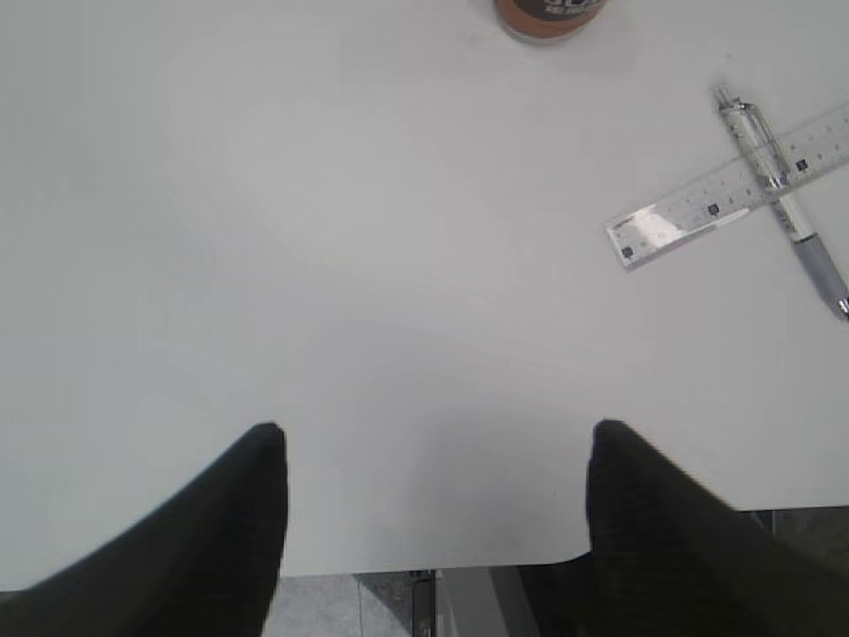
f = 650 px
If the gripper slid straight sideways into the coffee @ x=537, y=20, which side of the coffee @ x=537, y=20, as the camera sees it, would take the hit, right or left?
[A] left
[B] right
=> [A]
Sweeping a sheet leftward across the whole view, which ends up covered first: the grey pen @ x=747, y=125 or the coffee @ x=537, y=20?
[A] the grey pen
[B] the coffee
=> [A]
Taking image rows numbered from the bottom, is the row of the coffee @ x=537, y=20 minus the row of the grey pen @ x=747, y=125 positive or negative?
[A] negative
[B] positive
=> [B]
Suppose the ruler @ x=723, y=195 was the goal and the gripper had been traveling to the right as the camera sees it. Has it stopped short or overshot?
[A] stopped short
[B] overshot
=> [A]
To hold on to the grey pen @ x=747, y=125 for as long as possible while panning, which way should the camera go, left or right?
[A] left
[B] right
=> [B]
